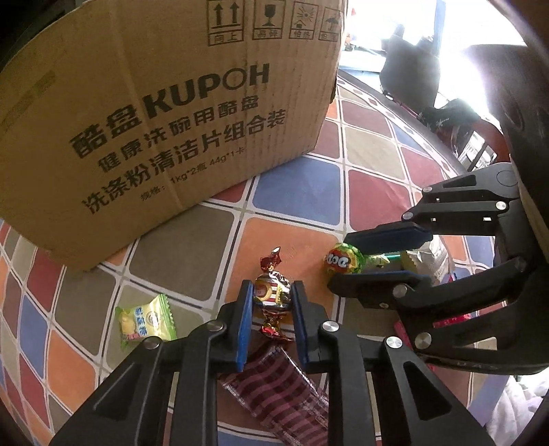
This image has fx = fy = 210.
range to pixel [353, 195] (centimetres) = 17
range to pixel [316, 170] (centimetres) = 18
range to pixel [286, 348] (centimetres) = 11
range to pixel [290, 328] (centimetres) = 12
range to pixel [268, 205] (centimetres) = 16
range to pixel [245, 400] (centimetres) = 9
